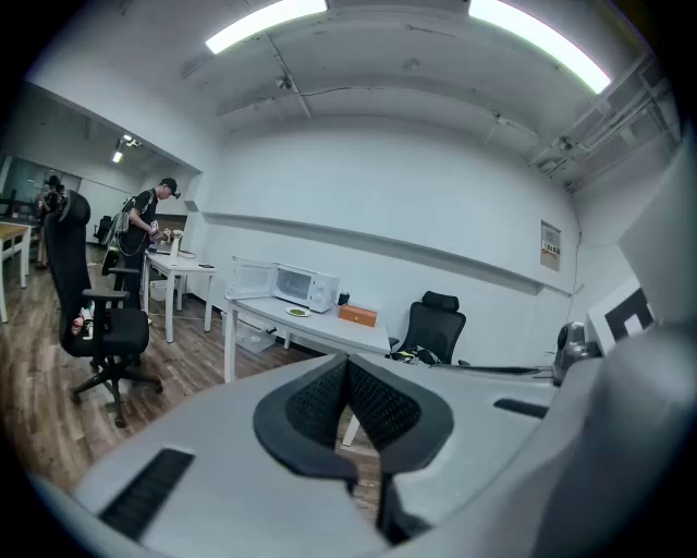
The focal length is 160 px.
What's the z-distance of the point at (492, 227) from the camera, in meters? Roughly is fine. 1.4
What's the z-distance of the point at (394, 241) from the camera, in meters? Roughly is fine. 1.6
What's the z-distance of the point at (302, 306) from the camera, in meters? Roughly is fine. 1.1
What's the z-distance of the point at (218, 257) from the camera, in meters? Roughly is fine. 2.2
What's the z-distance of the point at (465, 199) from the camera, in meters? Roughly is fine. 1.4
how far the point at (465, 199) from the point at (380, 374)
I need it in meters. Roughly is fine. 2.0
